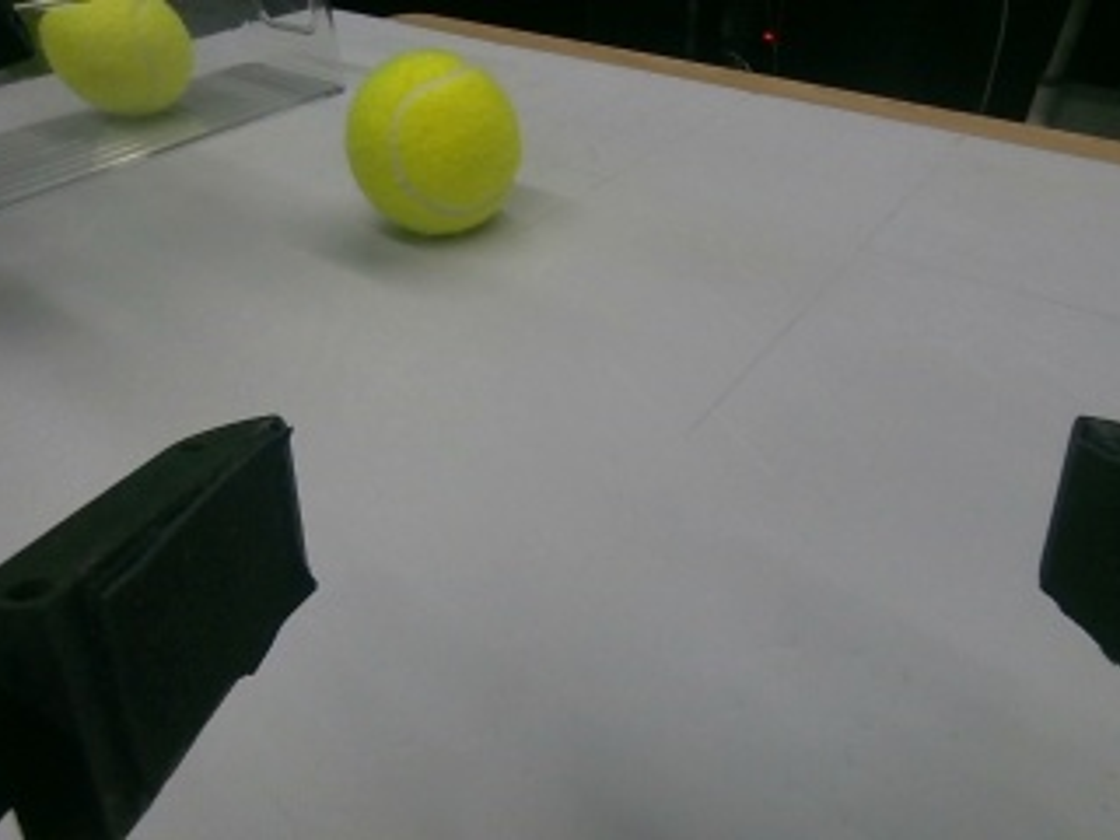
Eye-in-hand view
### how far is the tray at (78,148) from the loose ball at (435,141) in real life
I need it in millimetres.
Measured point to point, the loose ball at (435,141) and the tray at (78,148) are 228 mm apart.

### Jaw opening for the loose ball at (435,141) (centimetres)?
For the loose ball at (435,141), the width is 6 cm.

